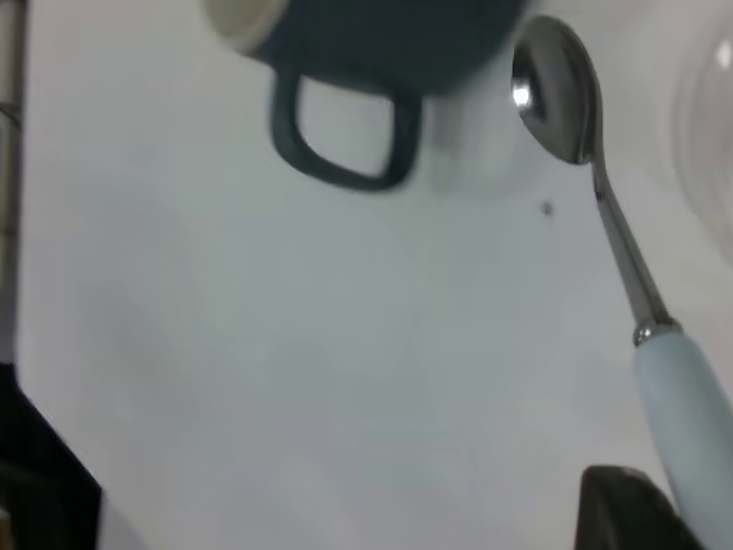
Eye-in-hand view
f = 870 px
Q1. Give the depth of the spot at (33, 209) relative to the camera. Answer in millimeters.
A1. 786 mm

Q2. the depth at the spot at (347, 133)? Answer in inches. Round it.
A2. 15 in

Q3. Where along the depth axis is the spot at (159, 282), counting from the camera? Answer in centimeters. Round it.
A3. 55 cm

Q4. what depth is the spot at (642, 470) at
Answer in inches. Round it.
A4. 10 in

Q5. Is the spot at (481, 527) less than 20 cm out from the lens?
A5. nope

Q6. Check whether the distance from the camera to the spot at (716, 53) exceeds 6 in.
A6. yep

